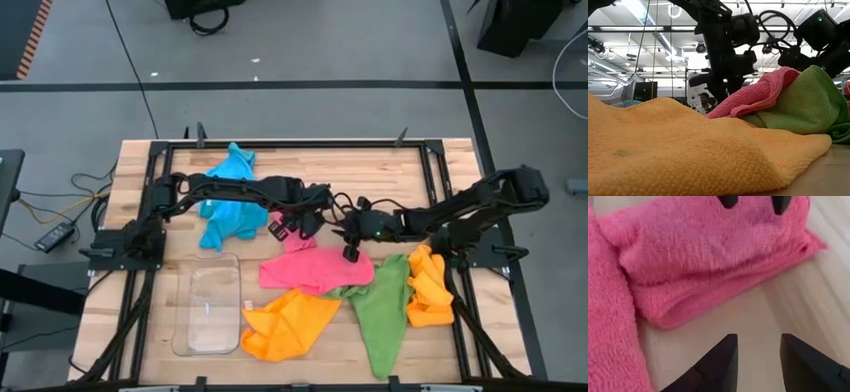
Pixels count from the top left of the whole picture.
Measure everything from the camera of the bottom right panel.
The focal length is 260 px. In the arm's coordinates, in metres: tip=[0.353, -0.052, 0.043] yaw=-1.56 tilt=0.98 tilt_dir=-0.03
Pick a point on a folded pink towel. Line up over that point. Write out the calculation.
Folded pink towel: pixel (716, 249)
Where the gripper would land: (752, 381)
Gap right in the image ~ -0.025 m
Gap up in the image ~ 0.081 m
Image right, in the arm's axes = (cos(yaw), sin(yaw)) = (cos(-1.56), sin(-1.56)) = (0.011, -1.000)
Image up, in the arm's axes = (-sin(yaw), cos(yaw)) = (1.000, 0.011)
Move = gap right * image right + gap up * image up = -0.025 * (0.011, -1.000) + 0.081 * (1.000, 0.011) = (0.081, 0.026) m
Goal = tip + move = (0.353, -0.052) + (0.081, 0.026) = (0.434, -0.026) m
Length of the move = sqrt(0.081**2 + 0.026**2) = 0.085 m
Lined up before moving (within 0.02 m)? 0.085 >= 0.02, so no
